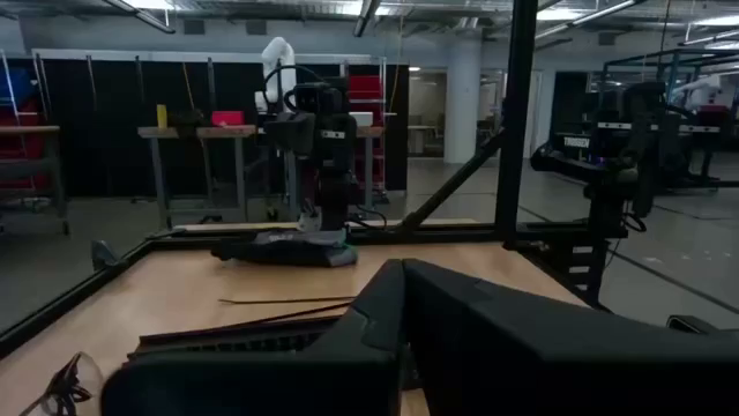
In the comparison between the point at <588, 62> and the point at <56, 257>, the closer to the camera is the point at <56, 257>.
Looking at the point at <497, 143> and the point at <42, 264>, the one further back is the point at <42, 264>.
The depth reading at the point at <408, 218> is 0.8 meters.
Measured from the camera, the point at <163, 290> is 0.6 meters away.
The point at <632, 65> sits 5.0 meters from the camera.
